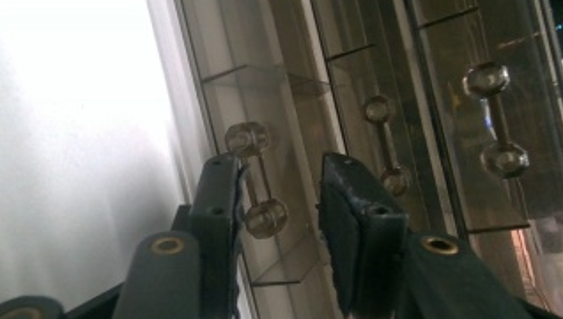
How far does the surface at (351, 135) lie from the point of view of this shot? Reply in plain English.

From the viewpoint of this photo, the surface at (351, 135) is 13.3 cm away.

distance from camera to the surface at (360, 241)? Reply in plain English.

The surface at (360, 241) sits 7.3 cm from the camera.

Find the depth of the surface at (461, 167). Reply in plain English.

The distance from the camera to the surface at (461, 167) is 13.0 cm.

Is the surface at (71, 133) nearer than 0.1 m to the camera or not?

Yes

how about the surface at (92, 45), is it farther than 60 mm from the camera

Yes

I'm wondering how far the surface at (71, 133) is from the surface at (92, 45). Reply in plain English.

As the crow flies, the surface at (92, 45) to the surface at (71, 133) is 2.5 cm.

